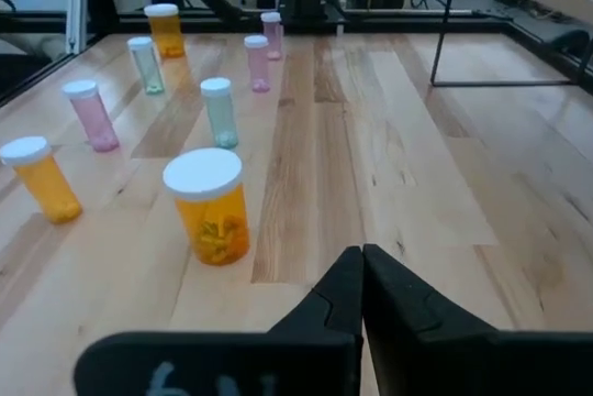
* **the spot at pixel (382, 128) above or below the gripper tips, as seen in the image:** above
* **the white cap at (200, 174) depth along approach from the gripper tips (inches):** 4.0
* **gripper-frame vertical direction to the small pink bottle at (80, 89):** up
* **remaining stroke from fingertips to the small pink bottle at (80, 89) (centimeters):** 22.2
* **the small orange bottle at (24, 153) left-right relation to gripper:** left
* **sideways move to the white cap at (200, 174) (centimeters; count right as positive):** -8.5
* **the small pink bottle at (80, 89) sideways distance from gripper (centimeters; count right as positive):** -22.6
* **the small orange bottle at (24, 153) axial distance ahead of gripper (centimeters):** 12.8
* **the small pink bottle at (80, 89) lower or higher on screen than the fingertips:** higher
